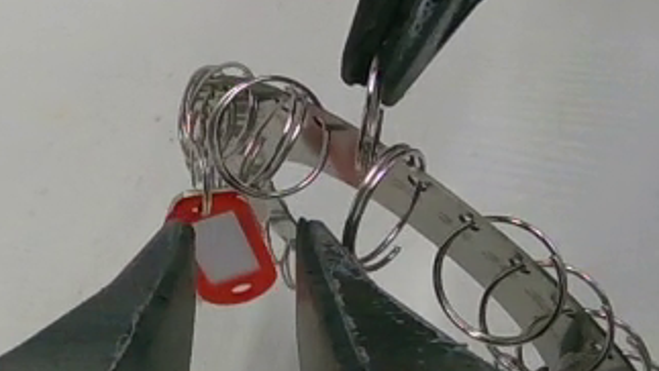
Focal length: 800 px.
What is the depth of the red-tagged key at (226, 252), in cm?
16.7
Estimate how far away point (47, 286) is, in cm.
35.3
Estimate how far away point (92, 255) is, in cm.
35.8
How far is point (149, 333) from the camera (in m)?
0.09
